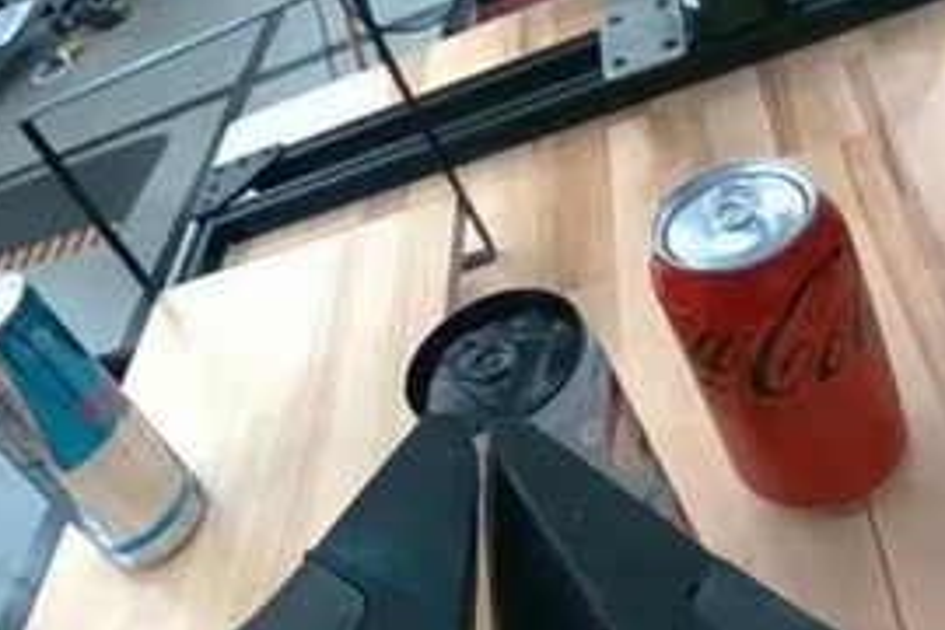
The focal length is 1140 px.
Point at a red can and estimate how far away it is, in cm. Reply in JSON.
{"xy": [757, 267], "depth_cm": 35.0}
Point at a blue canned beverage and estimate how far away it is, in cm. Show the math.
Position in the image: (1, 358)
Edges: (19, 467), (115, 380)
Span in pixels = √((115 − 19)² + (467 − 380)²) = 130 px
Actual span ≈ 5.1 cm
Distance from the camera = focal length × actual span / span in pixels = 1140 × 5.1 / 130 = 44.7 cm
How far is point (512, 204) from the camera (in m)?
0.655
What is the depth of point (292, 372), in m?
0.559
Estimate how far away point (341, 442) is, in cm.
50.0
